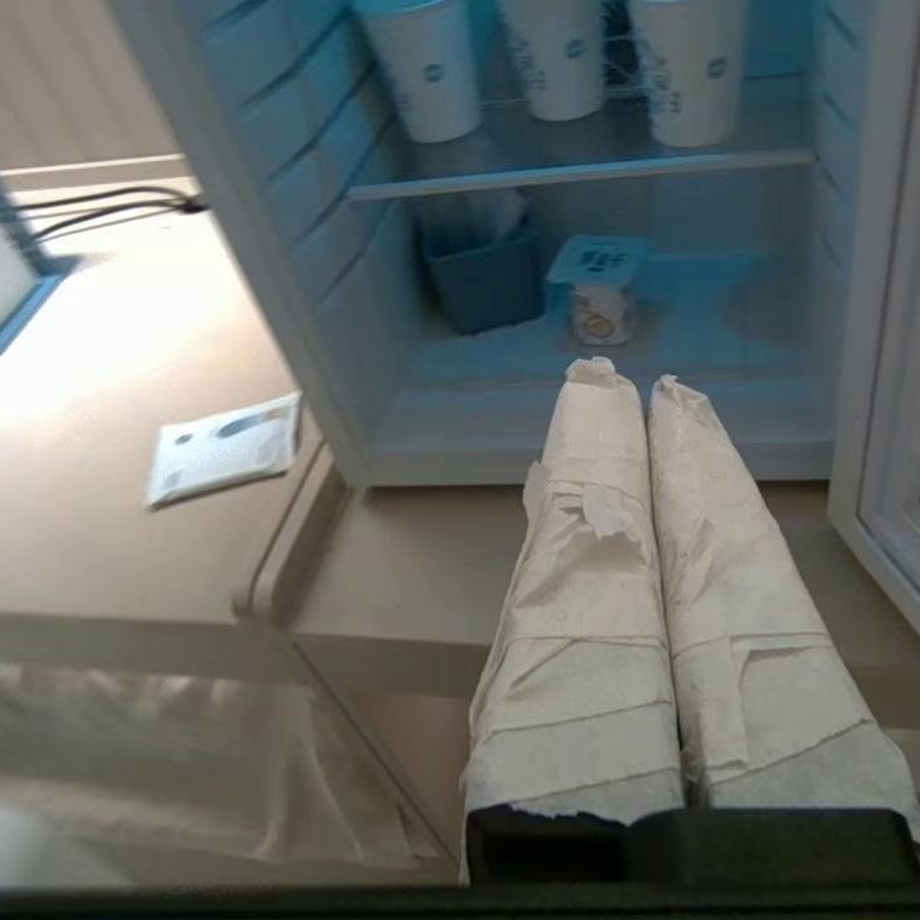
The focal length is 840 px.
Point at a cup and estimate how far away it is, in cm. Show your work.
Position in the image: (688, 93)
Endpoints: (642, 73), (741, 73)
Size in pixels = 741 − 642 = 99 px
Physical size ≈ 5.7 cm
Distance = focal length × physical size / size in pixels = 840 × 5.7 / 99 = 48.4 cm
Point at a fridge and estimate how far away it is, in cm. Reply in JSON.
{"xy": [829, 225], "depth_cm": 46.4}
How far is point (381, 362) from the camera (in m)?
0.599
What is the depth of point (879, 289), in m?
0.384
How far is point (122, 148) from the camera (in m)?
1.103
